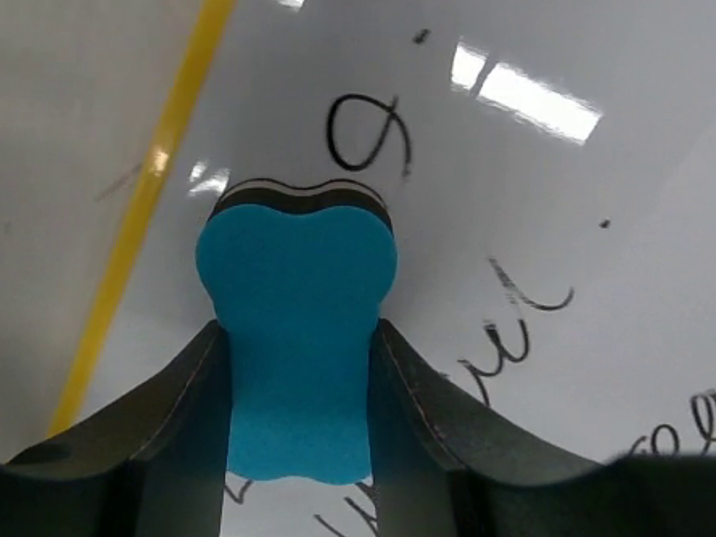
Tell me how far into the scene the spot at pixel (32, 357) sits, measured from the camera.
Close to 16.2 centimeters.
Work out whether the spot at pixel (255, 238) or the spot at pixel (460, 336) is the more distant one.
It would be the spot at pixel (460, 336).
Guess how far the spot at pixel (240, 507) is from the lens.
Estimated at 18.7 centimeters.
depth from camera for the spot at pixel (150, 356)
Close to 16.2 centimeters.
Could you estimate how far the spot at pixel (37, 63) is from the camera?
That's 12.9 centimeters.
